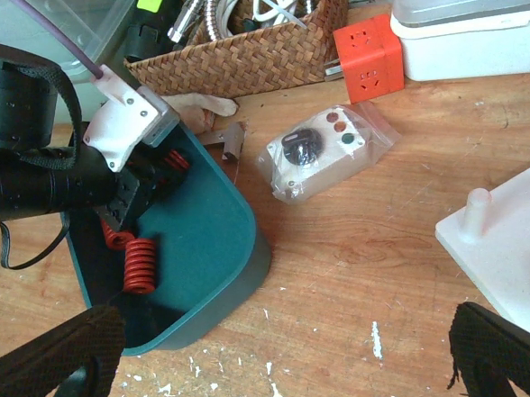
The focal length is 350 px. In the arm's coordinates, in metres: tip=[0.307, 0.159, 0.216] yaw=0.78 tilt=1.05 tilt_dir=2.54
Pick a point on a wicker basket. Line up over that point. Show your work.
Wicker basket: at (280, 57)
Spot straight below the gripper: (374, 379)
Error right in the image ~ -0.054 m
Error up in the image ~ 0.312 m
Image right, in the arm's axes = (cos(yaw), sin(yaw)) = (cos(0.78), sin(0.78)) = (0.711, 0.703)
Image up, in the arm's axes = (-sin(yaw), cos(yaw)) = (-0.703, 0.711)
Move = error right * image right + error up * image up = -0.054 * (0.711, 0.703) + 0.312 * (-0.703, 0.711) = (-0.258, 0.184) m
New position = tip + move = (0.307, 0.159) + (-0.258, 0.184) = (0.049, 0.343) m
Length of the move = sqrt((-0.258)**2 + 0.184**2) = 0.317 m
Lined up before the move (within 0.02 m)? 0.317 >= 0.02, so no
